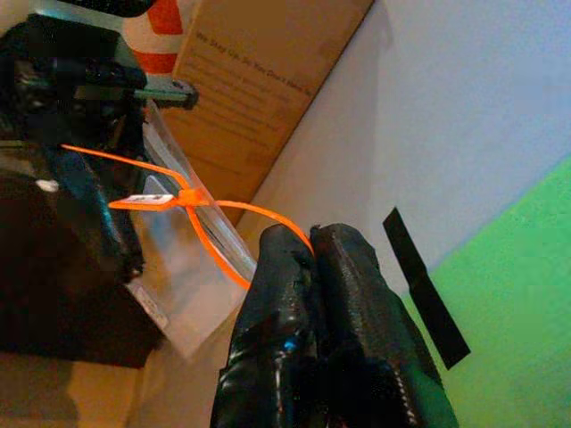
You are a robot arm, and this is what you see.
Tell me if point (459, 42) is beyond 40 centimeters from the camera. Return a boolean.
False
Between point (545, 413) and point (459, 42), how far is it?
25.3 centimeters.
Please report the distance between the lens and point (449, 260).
22.3 centimeters.
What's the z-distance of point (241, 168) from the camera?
52.0 centimeters.
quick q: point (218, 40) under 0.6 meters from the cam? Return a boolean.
True
